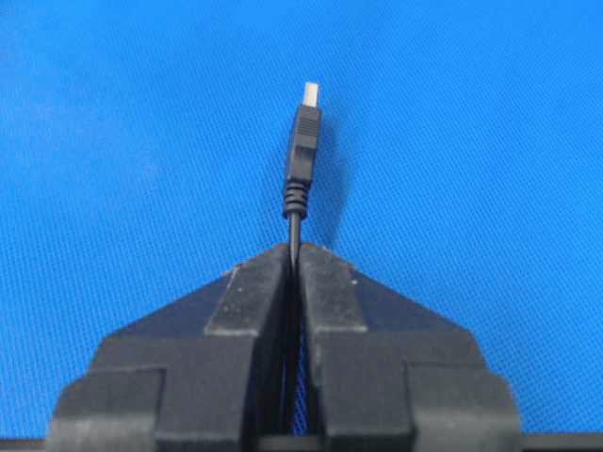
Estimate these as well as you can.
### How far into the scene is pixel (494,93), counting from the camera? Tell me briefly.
It's 8.1 inches away.

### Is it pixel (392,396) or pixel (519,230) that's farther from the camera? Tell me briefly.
Pixel (519,230) is deeper.

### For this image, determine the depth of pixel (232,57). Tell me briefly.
Somewhere near 8.4 inches.

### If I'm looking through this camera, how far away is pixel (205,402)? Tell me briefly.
It's about 3.1 inches away.

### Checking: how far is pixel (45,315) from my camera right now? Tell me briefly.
6.5 inches from the camera.

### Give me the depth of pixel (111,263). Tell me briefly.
6.8 inches.

